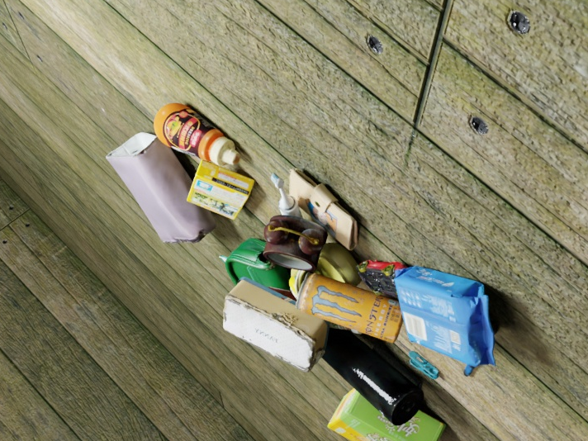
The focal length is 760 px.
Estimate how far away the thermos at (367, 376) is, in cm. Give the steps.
Edge pixels: (328, 328), (418, 411)
True span parallel to the image plane: about 19.8 cm
Apparent span = sqrt((418 - 328)^2 + (411 - 328)^2) = 122 px
Distance = focal length * true span / apparent span = 760 * 19.8 / 122 = 123.3 cm
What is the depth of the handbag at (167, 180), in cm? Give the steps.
Edge pixels: (129, 138), (199, 240)
True span parallel to the image plane: about 22.3 cm
Apparent span = sqrt((199 - 129)^2 + (240 - 138)^2) = 124 px
Distance = focal length * true span / apparent span = 760 * 22.3 / 124 = 136.7 cm
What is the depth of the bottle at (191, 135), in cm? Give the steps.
Edge pixels: (158, 110), (233, 168)
True span parallel to the image plane: about 14.0 cm
Apparent span = sqrt((233 - 158)^2 + (168 - 110)^2) = 95 px
Distance = focal length * true span / apparent span = 760 * 14.0 / 95 = 112.0 cm
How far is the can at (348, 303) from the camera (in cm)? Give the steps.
Edge pixels: (295, 293), (400, 329)
True span parallel to the image plane: about 15.2 cm
Apparent span = sqrt((400 - 295)^2 + (329 - 293)^2) = 111 px
Distance = focal length * true span / apparent span = 760 * 15.2 / 111 = 104.1 cm
